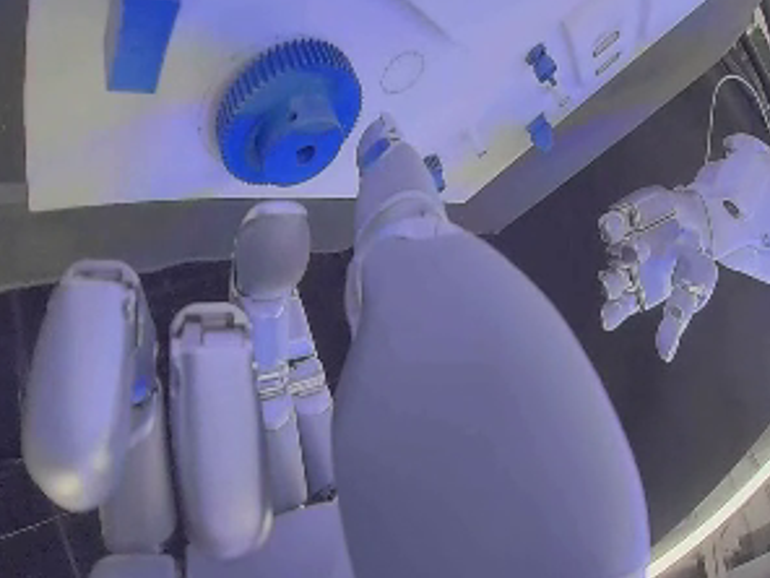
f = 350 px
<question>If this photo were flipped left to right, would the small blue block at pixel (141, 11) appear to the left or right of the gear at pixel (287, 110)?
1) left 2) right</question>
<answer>2)</answer>
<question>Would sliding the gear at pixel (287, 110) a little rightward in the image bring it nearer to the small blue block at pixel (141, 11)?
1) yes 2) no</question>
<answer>2)</answer>
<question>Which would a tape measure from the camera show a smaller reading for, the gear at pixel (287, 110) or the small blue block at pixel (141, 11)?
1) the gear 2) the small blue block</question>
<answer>2)</answer>
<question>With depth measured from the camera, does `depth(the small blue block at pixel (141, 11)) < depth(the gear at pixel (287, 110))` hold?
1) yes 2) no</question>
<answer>1)</answer>
